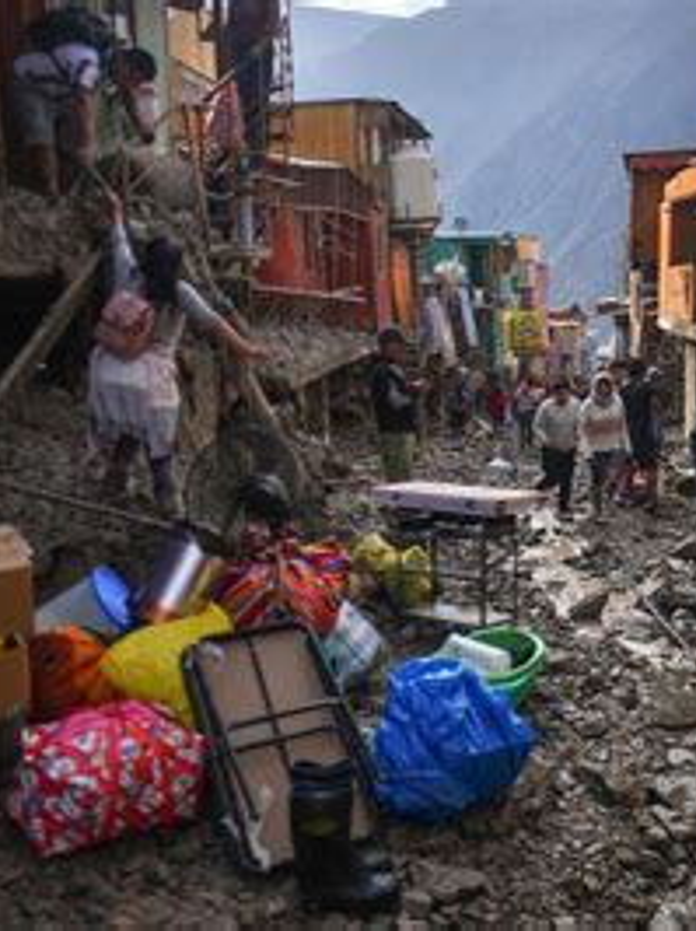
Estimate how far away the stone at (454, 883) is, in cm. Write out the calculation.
Edge pixels: (413, 878), (485, 889)
True size ≈ 29.8 cm
Apparent size = √((485 − 413)² + (889 − 878)²) = 73 px
Focal length ≈ 1030 px
Distance from the camera = focal length × true size / apparent size = 1030 × 29.8 / 73 = 420.5 cm
